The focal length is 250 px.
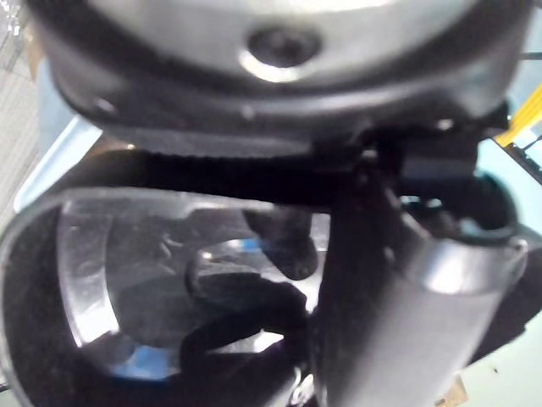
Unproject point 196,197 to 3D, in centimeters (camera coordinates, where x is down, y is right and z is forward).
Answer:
(-0.5, -2.1, 6.3)

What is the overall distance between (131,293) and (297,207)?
0.08 meters

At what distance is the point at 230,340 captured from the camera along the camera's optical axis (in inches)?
4.35

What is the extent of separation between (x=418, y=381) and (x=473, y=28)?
6.6 centimetres

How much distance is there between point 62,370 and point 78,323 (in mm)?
16

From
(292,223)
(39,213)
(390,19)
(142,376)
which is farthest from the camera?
(142,376)

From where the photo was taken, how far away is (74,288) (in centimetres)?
9.5

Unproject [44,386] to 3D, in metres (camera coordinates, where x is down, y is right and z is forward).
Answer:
(0.057, -0.080, 0.083)

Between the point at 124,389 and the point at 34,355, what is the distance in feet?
0.13

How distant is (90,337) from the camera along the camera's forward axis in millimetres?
101

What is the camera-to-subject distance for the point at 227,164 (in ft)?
0.22

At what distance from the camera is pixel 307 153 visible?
0.181 feet

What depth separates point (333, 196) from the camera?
0.07 m

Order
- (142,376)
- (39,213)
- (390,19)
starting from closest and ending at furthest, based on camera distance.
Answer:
(390,19) < (39,213) < (142,376)

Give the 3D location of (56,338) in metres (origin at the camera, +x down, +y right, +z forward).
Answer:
(0.043, -0.080, 0.089)

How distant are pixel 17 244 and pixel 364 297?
85mm

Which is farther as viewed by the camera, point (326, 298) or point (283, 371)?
point (283, 371)

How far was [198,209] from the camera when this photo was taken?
71 mm

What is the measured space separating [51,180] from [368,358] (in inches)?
17.14

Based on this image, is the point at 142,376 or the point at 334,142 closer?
the point at 334,142

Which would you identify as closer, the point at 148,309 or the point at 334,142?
the point at 334,142

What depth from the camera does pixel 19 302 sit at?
2.76 inches

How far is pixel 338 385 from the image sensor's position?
6.3 centimetres
